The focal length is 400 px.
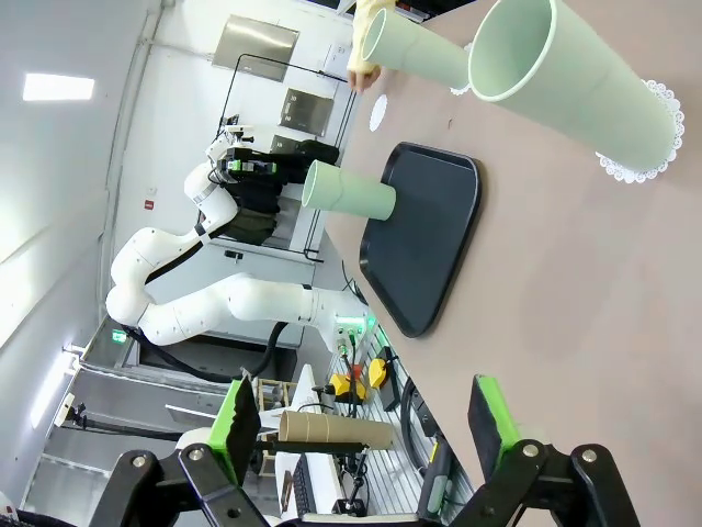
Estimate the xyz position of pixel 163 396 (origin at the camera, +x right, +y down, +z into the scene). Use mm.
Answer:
(-1823, 1159, 3405)

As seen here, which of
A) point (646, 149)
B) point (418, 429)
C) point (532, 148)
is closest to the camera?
point (646, 149)

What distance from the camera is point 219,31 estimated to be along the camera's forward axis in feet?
11.419

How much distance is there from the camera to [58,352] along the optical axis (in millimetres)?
2823

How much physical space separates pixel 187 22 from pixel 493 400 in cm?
460.1

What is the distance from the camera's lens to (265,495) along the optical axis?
8.417 ft

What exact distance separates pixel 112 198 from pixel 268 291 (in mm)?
3659

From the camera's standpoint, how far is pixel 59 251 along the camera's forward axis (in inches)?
102.77

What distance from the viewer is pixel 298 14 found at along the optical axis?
3.617 metres

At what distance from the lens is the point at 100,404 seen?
296.6 cm

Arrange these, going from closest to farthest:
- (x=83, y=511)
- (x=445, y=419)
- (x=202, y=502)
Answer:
(x=202, y=502)
(x=445, y=419)
(x=83, y=511)

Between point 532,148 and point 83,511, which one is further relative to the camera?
point 83,511

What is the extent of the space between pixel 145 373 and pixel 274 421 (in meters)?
3.068

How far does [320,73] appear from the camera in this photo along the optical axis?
3920mm

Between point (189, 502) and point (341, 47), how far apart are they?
4547 mm

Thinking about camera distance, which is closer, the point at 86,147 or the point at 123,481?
the point at 123,481

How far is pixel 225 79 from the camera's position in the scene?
145.31 inches

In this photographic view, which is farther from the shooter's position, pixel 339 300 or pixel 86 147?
pixel 86 147

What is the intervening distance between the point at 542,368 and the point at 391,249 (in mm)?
404

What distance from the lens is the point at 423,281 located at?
0.569m

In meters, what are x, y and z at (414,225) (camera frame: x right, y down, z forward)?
(0.098, -0.082, 0.630)

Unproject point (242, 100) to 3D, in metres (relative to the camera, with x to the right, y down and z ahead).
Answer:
(-1.173, -1.867, 3.826)

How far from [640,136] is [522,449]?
0.243 metres
